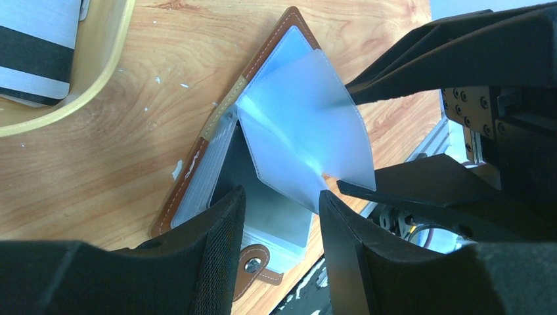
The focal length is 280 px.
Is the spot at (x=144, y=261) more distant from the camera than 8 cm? No.
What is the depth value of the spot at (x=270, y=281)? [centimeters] Approximately 18.3 cm.
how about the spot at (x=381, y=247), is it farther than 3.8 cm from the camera Yes.
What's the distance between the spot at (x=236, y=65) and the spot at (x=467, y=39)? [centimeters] I get 12.2 cm.
